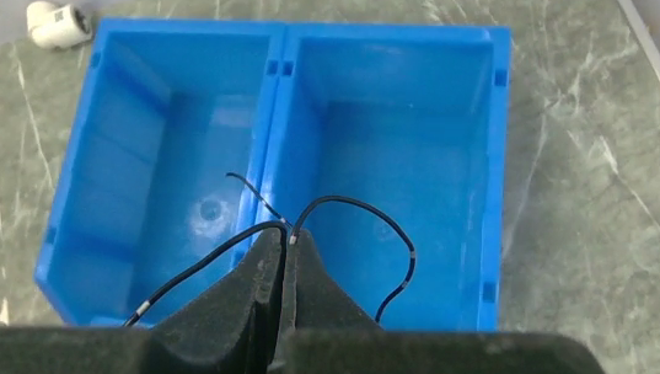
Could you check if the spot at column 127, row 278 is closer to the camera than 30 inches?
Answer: yes
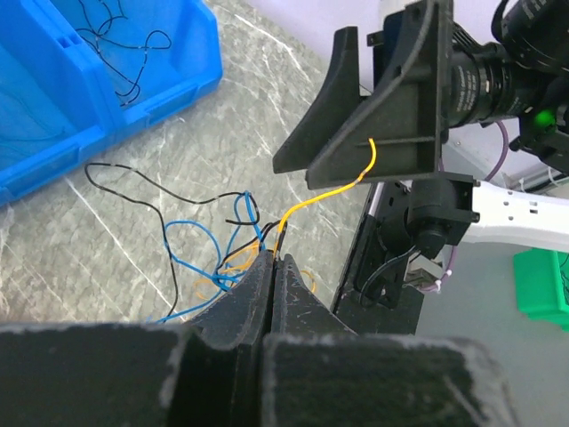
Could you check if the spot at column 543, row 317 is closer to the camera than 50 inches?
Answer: yes
